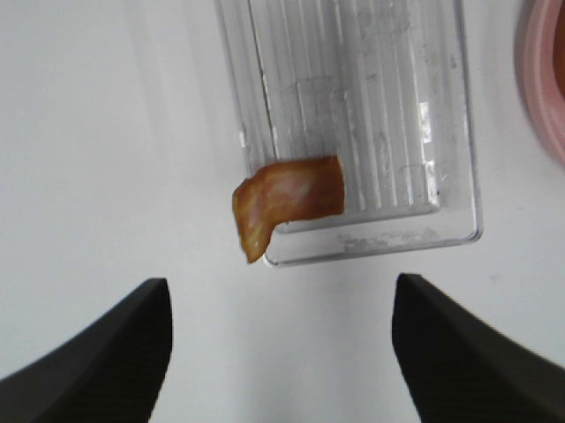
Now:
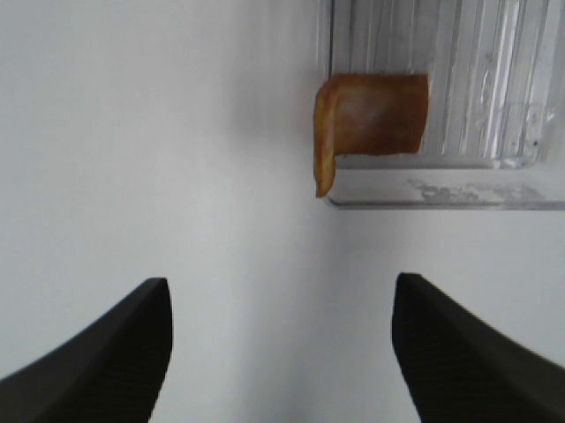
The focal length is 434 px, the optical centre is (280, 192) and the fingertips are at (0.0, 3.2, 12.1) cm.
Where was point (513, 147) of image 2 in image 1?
[420, 198]
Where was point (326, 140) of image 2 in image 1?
[248, 222]
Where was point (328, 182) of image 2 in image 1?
[258, 251]
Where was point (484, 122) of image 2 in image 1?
[390, 183]
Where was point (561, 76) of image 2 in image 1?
[443, 140]
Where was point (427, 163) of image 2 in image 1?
[352, 220]
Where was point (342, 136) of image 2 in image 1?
[279, 209]
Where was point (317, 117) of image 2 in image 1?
[235, 209]
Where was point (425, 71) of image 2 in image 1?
[335, 153]
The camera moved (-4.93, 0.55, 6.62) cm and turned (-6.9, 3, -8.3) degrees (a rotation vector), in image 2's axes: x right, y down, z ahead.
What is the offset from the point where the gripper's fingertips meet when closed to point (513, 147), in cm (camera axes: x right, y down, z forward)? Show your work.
Same point in image 1: (420, 198)
Lens distortion: small
With the camera's turn undone = (420, 198) rotated by (6.9, -3, 8.3) degrees = (397, 164)
Parallax in x = 397 - 513 = -116 px
Pixels from centre = 397 - 280 = 117 px
Depth = (focal length · move right - pixels from centre · move ahead) / parallax = (434 · (-4.93) - 117 · 6.62) / (-116) = (-2139.62 - 774.54) / (-116) = -2914.16 / (-116) = 25.1 cm
Right of the camera ≈ 13.2 cm
Down from the camera ≈ -2.6 cm
Offset = (right, down, depth) - fingertips = (13.2, -2.6, 25.1) - (0.0, 3.2, 12.1) = (13.2, -5.8, 13.0) cm
Between the fingers? no
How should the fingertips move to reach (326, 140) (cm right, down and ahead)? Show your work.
Same point in image 1: (248, 222)
Lens distortion: small
With the camera's turn undone = (248, 222) rotated by (6.9, -3, 8.3) degrees = (225, 163)
Parallax in x = 225 - 326 = -101 px
Pixels from centre = 225 - 280 = -55 px
Depth = (focal length · move right - pixels from centre · move ahead) / parallax = (434 · (-4.93) - (-55) · 6.62) / (-101) = (-2139.62 - (-364.1)) / (-101) = -1775.52 / (-101) = 17.6 cm
Right of the camera = (x - centre x) · depth / focal length = (326 - 280) · 17.6 / 434 = 1.9 cm
Down from the camera = (y - centre y) · depth / focal length = (140 - 192) · 17.6 / 434 = -2.1 cm
Offset = (right, down, depth) - fingertips = (1.9, -2.1, 17.6) - (0.0, 3.2, 12.1) = (1.9, -5.3, 5.5) cm
Between the fingers? no
